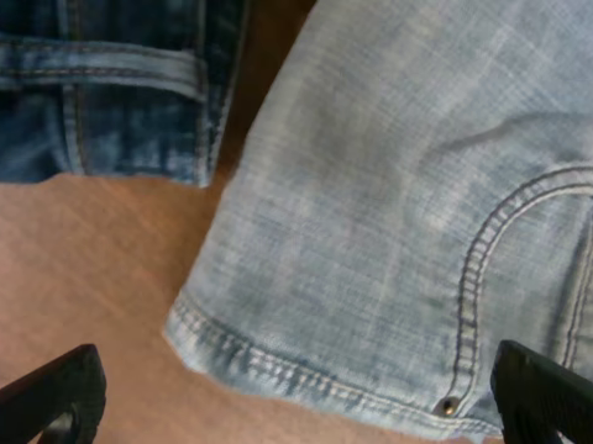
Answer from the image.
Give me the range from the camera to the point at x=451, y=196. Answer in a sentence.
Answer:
Its depth is about 143 mm.
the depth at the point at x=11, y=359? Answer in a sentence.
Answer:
Its depth is about 157 mm.
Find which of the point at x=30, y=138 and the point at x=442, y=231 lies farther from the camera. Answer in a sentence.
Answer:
My answer is the point at x=442, y=231.
